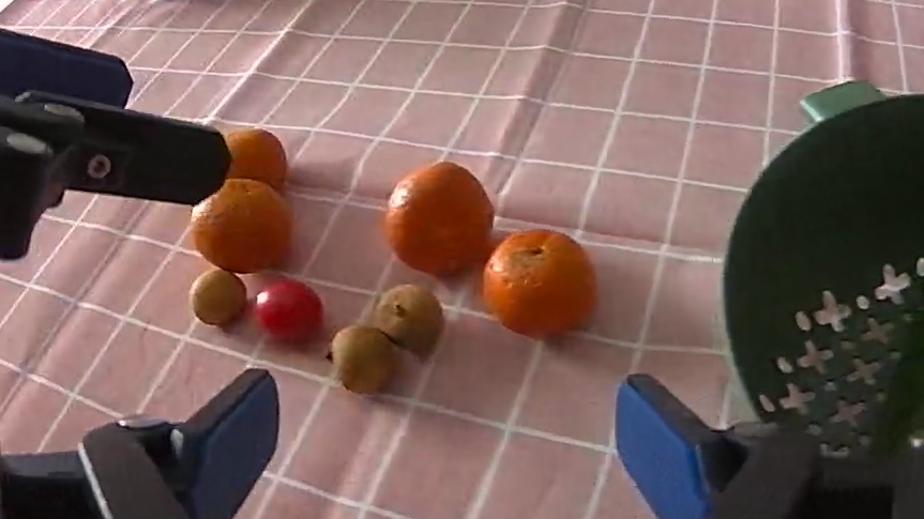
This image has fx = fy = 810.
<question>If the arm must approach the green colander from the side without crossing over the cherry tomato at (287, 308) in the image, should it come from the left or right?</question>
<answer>right</answer>
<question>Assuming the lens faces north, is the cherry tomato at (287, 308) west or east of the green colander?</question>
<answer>west</answer>
